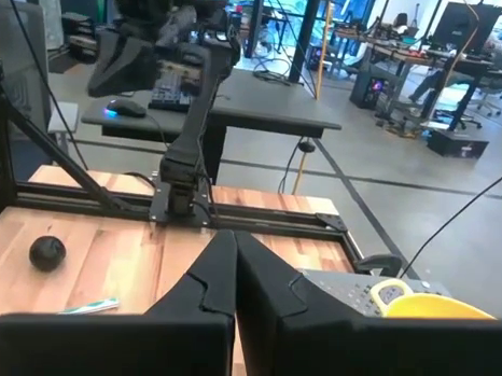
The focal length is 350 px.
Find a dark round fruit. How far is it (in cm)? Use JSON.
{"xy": [49, 251], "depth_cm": 58.0}
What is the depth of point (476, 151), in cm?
390.1
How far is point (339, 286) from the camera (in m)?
0.443
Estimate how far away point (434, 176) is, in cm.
338.7
